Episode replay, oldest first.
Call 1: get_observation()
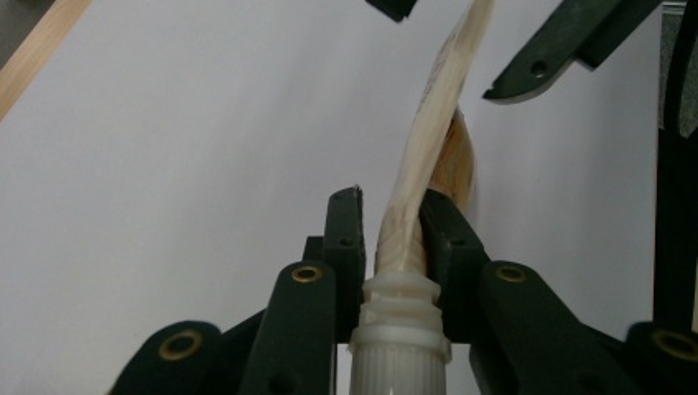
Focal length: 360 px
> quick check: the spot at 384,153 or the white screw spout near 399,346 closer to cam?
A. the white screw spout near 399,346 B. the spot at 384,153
A. the white screw spout near 399,346
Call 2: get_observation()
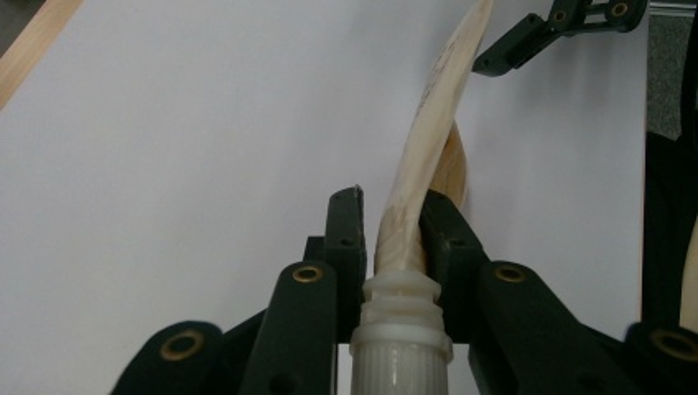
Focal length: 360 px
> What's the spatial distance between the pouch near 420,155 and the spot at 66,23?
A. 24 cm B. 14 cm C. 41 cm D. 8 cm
C. 41 cm
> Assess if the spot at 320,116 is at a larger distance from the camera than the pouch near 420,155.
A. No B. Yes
B. Yes
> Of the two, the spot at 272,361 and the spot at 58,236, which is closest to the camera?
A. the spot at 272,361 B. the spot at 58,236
A. the spot at 272,361
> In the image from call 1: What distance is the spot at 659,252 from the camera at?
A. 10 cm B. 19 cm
B. 19 cm
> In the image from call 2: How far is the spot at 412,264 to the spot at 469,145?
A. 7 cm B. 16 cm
B. 16 cm
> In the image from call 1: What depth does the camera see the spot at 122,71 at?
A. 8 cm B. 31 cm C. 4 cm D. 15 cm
B. 31 cm
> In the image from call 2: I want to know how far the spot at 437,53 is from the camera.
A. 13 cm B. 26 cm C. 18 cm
B. 26 cm
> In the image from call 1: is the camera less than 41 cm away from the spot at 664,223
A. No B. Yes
B. Yes
